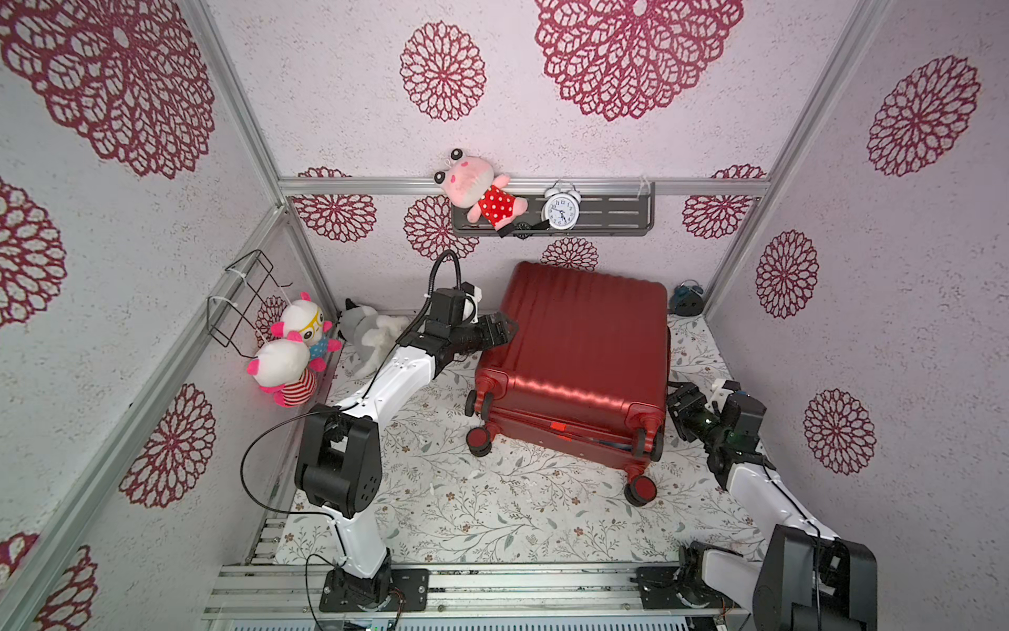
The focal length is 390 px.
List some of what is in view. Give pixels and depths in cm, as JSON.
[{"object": "white twin-bell alarm clock", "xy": [562, 202], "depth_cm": 92.1}, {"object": "grey white plush dog", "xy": [361, 326], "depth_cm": 107.6}, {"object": "white plush with yellow glasses", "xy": [301, 321], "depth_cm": 95.2}, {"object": "white plush red striped shirt", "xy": [279, 366], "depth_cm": 86.7}, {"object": "pink frog plush toy", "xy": [475, 186], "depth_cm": 84.9}]
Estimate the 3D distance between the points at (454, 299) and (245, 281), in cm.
45.0
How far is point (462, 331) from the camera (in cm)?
77.7
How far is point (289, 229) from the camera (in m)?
1.01
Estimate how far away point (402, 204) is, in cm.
99.7
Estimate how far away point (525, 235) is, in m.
0.96
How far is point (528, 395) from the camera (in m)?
0.80
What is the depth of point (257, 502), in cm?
46.6
